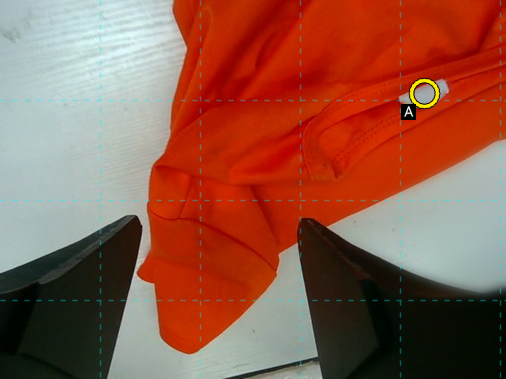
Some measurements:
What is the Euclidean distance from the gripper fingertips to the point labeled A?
16.7 centimeters
